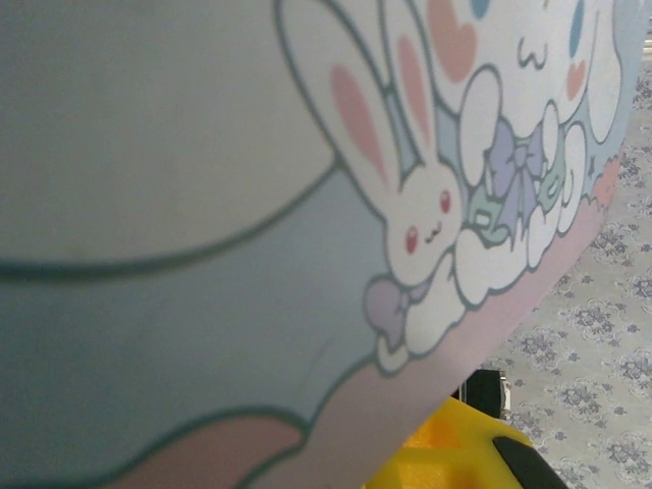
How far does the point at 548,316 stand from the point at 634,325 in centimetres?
10.8

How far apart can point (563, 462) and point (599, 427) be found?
0.071 meters

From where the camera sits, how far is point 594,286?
0.583 metres

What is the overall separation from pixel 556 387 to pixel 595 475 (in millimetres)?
122

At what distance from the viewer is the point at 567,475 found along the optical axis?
566 mm

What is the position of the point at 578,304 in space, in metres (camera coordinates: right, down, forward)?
(0.367, 0.088, 0.588)

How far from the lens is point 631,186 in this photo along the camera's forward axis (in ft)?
1.901

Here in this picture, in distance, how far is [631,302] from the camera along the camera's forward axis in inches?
22.17

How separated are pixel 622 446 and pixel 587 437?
0.042 m

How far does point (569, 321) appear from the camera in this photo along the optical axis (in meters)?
0.590

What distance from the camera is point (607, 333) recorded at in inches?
22.41

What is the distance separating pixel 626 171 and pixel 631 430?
1.205ft

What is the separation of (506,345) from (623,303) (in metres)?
0.172

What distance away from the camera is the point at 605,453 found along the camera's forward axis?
0.553 metres

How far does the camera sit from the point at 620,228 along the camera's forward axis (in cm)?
57.9

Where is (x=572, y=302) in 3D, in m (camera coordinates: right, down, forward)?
(0.360, 0.085, 0.591)

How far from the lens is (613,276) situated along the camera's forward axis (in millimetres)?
575

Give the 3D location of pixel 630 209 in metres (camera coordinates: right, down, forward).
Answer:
(0.437, -0.052, 0.577)
